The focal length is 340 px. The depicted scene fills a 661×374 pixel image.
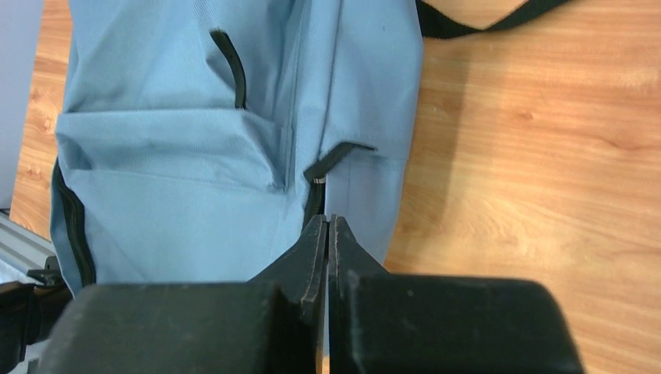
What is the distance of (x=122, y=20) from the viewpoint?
0.26 metres

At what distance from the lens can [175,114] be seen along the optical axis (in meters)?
0.23

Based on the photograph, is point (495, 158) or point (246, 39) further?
point (495, 158)

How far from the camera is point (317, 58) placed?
198 mm

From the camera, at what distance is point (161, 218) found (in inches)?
10.90

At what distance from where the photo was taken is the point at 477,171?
0.25m

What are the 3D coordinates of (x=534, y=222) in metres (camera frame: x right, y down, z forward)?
(0.146, 0.026, 0.233)

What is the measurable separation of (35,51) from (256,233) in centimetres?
57.9

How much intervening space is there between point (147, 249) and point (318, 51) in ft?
0.72

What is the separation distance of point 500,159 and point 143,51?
283 millimetres

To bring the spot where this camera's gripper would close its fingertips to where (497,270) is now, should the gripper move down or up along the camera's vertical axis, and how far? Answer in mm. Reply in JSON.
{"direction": "down", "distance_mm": 44}

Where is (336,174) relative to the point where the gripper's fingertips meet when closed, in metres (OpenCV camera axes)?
(0.011, -0.024, 0.045)

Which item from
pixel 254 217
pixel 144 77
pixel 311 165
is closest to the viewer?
pixel 311 165

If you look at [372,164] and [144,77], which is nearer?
[372,164]

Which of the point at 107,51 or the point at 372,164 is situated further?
the point at 107,51

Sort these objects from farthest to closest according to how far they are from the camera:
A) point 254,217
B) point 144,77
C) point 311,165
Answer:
point 144,77 > point 254,217 > point 311,165

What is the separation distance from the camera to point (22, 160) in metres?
0.53

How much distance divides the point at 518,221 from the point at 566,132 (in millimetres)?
69

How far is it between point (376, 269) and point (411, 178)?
195mm

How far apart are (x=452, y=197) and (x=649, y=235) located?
4.66 inches

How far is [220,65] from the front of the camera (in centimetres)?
21.3

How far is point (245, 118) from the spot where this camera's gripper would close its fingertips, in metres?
0.09

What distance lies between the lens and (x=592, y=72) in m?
0.22

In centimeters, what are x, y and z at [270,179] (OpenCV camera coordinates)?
(-3.6, -0.4, 21.2)

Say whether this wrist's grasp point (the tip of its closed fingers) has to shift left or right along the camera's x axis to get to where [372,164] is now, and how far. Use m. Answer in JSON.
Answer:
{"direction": "right", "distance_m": 0.034}

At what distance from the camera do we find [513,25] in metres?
0.24

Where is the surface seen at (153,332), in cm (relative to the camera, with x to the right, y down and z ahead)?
(-1.6, 1.4, 3.1)
